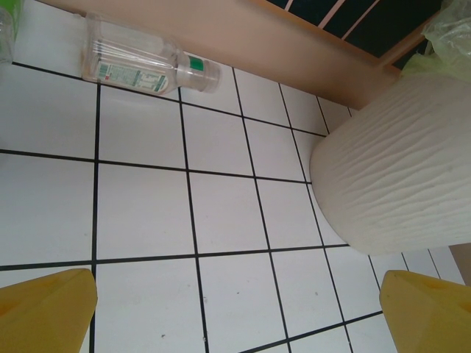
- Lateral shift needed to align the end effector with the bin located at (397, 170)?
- Something like 0.187m to the right.
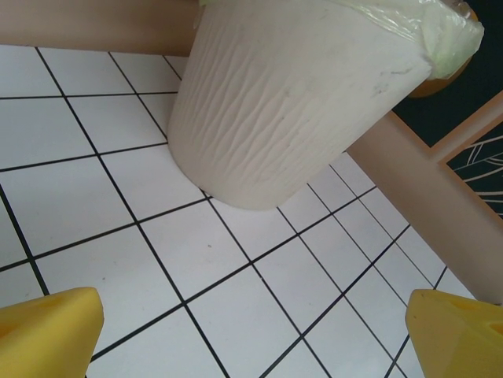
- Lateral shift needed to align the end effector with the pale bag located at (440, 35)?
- Something like 0.150m to the right.
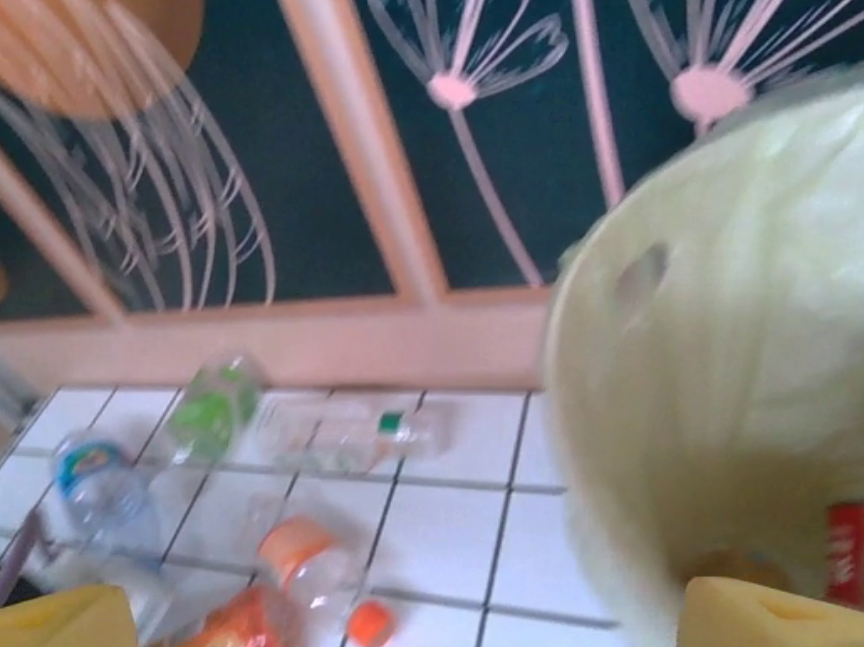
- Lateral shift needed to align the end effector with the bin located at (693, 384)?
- Something like 0.142m to the right.
